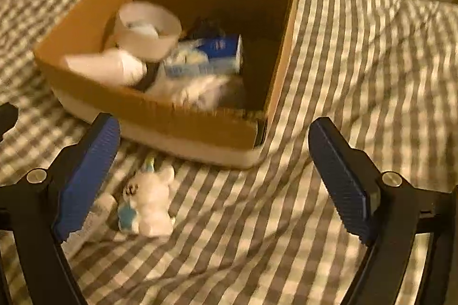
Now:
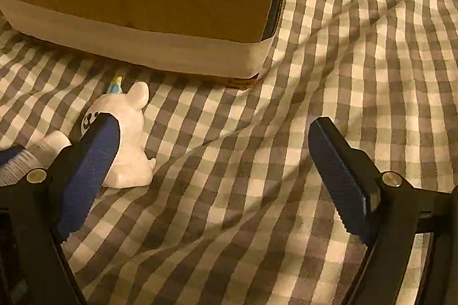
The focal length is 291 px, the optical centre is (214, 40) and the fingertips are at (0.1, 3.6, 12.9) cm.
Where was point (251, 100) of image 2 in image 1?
[249, 180]
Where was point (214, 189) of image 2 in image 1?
[216, 242]
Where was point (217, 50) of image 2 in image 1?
[223, 152]
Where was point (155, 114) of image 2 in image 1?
[177, 187]
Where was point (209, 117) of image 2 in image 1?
[216, 191]
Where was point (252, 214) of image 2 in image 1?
[240, 261]
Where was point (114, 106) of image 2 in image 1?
[149, 181]
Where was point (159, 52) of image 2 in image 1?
[182, 147]
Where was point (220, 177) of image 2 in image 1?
[221, 234]
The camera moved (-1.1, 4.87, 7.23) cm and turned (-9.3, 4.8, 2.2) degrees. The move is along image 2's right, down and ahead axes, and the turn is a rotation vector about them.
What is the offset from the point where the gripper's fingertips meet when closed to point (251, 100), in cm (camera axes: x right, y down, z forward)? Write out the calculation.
Same point in image 1: (249, 180)
Lens distortion: too large to triangulate
Depth by eye ≈ 20.5 cm
Right of the camera ≈ 2.6 cm
Down from the camera ≈ 4.4 cm
From the fingertips = (right, down, depth) − fingertips = (2.6, 4.4, 20.5) − (0.1, 3.6, 12.9) = (2.5, 0.8, 7.6) cm
If I closed now, would that point be between the fingertips? no
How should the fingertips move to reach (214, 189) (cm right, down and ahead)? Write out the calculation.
Same point in image 1: (216, 242)
Lens distortion: too large to triangulate
Depth by eye ≈ 15.5 cm
Right of the camera ≈ 0.0 cm
Down from the camera ≈ 8.7 cm
From the fingertips = (right, down, depth) − fingertips = (0.0, 8.7, 15.5) − (0.1, 3.6, 12.9) = (-0.1, 5.1, 2.6) cm
If I closed now, would that point be between the fingertips? no
